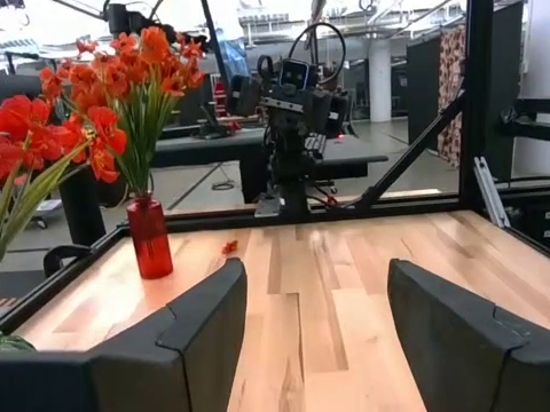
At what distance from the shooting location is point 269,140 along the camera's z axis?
74.6cm

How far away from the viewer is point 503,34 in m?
3.339

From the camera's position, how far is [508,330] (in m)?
0.063

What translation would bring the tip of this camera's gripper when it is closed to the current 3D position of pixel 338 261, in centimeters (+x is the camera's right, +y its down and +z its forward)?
(8.6, 6.6, 46.4)

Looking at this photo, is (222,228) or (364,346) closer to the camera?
(364,346)

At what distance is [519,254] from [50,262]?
2.481 feet

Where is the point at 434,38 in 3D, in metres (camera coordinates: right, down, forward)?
(1.964, -2.061, 4.495)

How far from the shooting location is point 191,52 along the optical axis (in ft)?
1.642

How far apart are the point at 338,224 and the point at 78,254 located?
47.7 cm

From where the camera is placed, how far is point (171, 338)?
0.204ft

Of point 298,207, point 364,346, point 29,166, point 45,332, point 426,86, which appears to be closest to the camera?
point 29,166

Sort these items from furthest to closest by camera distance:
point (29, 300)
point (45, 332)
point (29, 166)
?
point (29, 300)
point (45, 332)
point (29, 166)

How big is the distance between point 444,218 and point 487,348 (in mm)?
720

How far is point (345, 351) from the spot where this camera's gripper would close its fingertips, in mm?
298

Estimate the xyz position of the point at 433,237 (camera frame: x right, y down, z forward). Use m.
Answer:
(0.272, 0.054, 0.627)

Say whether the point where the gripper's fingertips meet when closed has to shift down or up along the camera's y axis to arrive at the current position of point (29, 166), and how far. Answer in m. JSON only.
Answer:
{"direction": "up", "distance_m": 0.046}

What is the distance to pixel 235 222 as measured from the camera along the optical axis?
30.49 inches

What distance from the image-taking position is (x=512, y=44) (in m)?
3.356

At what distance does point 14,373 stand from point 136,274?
60.6 cm

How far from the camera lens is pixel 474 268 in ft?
1.674

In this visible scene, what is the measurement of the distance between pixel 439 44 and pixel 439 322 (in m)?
5.234

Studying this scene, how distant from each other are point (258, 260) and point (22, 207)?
377 millimetres

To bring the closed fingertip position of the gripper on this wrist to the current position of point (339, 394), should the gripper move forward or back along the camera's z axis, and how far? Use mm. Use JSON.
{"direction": "forward", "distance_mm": 211}

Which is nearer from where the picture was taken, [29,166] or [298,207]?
[29,166]

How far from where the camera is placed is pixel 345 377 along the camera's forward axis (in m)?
0.339

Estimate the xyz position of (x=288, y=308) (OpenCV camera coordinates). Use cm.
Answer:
(1.7, 12.8, 46.1)

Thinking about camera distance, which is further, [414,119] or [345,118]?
[414,119]
